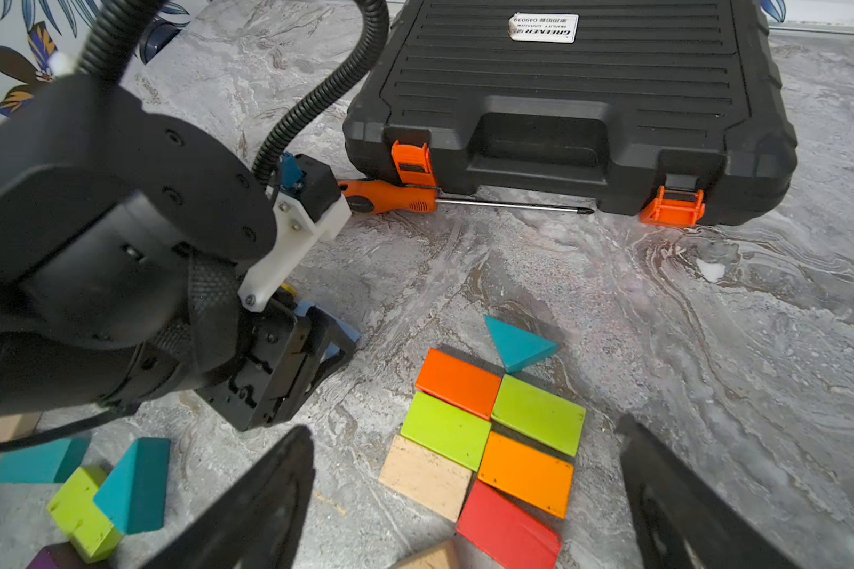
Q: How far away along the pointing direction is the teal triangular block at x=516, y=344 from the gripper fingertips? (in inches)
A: Roughly 5.5 in ahead of the tips.
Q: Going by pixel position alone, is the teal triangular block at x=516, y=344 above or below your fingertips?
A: The teal triangular block at x=516, y=344 appears above the fingertips in the frame.
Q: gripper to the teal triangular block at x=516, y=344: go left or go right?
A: Hmm, right.
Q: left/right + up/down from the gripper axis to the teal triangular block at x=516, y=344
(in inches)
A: The in-plane displacement from the gripper axis to the teal triangular block at x=516, y=344 amounts to 1.3 in to the right and 3.6 in down.
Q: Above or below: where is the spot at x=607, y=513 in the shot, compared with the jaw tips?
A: The spot at x=607, y=513 appears below the jaw tips in the shot.
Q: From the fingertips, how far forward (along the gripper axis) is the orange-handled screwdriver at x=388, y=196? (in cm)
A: 26.6 cm ahead.
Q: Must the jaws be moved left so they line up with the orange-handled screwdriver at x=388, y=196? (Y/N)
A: Y
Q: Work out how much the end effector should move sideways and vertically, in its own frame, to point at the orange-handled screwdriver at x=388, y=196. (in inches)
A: Shift 3.2 in to the left and 1.2 in down.
